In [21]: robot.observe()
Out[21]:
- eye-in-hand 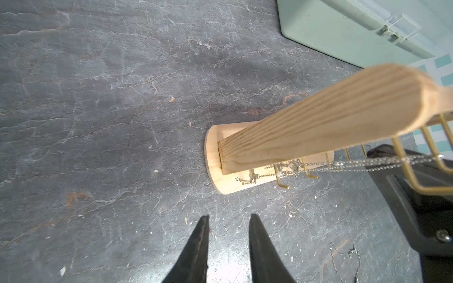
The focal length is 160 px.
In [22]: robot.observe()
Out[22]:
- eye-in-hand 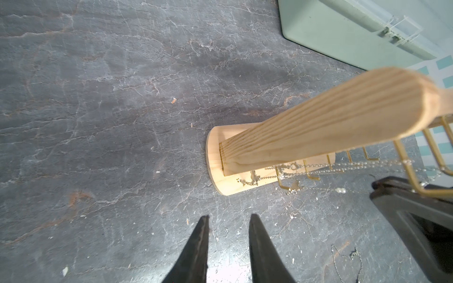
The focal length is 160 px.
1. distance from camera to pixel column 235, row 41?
0.284 m
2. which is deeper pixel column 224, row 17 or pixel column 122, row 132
pixel column 224, row 17
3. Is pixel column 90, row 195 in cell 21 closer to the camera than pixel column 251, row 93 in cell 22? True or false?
true
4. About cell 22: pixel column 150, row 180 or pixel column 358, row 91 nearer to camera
pixel column 358, row 91
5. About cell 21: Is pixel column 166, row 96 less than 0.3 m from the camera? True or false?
true
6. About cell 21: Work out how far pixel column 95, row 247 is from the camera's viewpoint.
0.151 m
